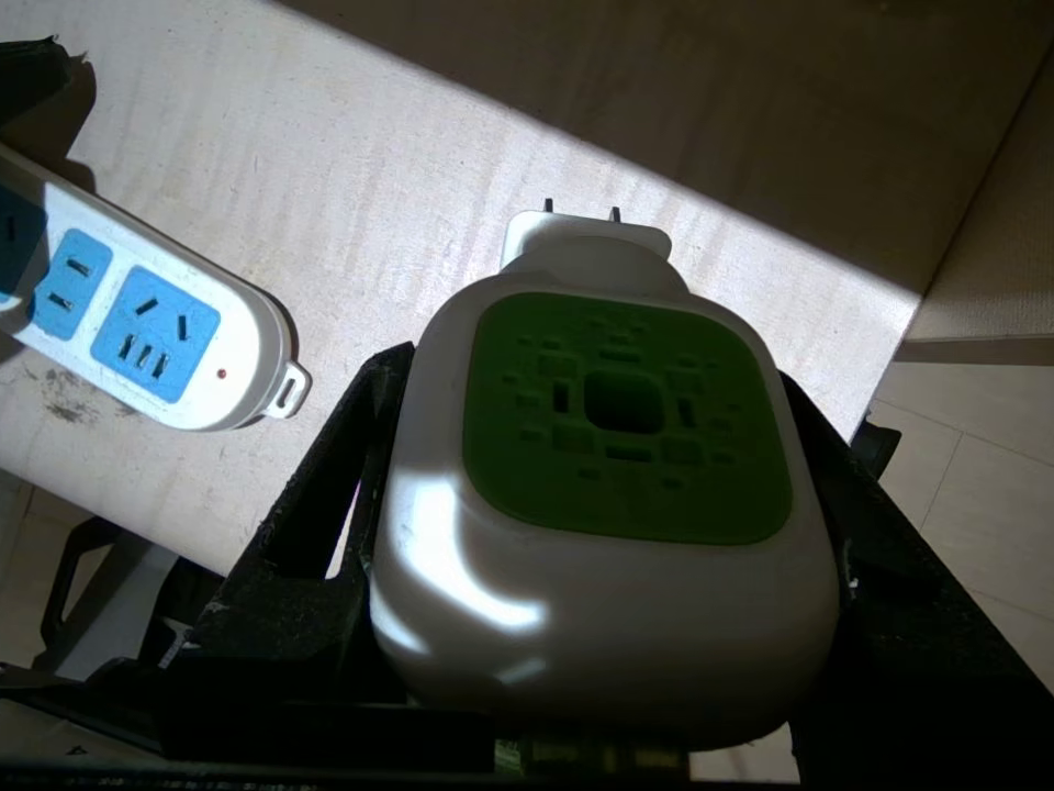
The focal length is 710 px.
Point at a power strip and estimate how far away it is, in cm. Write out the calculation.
Location: (171, 333)
Edges: (65, 366), (145, 226)
Apparent size = √((145 - 65)² + (366 - 226)²) = 161 px
True size ≈ 5.7 cm
Distance = focal length × true size / apparent size = 710 × 5.7 / 161 = 25.1 cm
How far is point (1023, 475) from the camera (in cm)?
93.6
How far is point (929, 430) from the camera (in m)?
0.944
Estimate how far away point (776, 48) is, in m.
0.240
